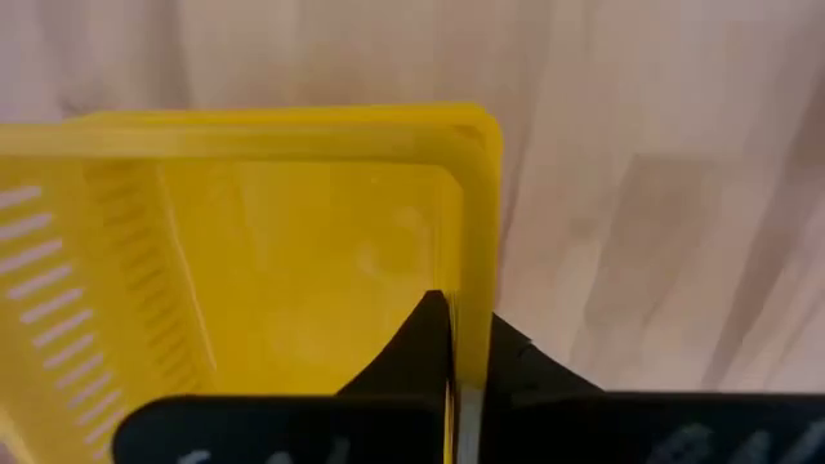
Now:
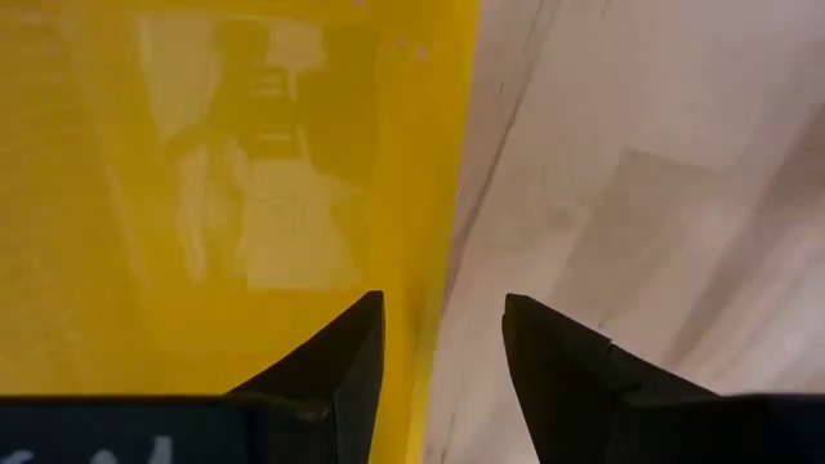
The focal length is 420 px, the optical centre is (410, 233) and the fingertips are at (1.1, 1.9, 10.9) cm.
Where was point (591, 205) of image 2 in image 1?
[611, 210]
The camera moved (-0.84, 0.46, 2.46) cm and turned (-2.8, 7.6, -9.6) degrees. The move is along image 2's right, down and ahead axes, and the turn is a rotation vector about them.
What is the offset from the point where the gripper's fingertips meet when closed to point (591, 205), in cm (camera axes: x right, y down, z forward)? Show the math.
In image 1: (611, 210)
Lens distortion: small
Without the rotation = (611, 210) rotated by (2.8, -7.6, 9.6) degrees = (549, 219)
Disparity in x = 549 − 591 = -42 px
Pixels from centre = 549 − 410 = 139 px
Depth = (focal length × move right − pixels from centre × move ahead) / disparity = (420 × (-0.84) − 139 × 2.46) / (-42) = (-352.8 − 341.94) / (-42) = -694.74 / (-42) = 16.5 cm
Right of the camera = (x − centre x) × depth / focal length = (591 − 410) × 16.5 / 420 = 7.1 cm
Down from the camera = (y − centre y) × depth / focal length = (205 − 233) × 16.5 / 420 = -1.1 cm
From the fingertips = (right, down, depth) − fingertips = (7.1, -1.1, 16.5) − (1.1, 1.9, 10.9) = (6.0, -3.0, 5.6) cm
Between the fingers? no
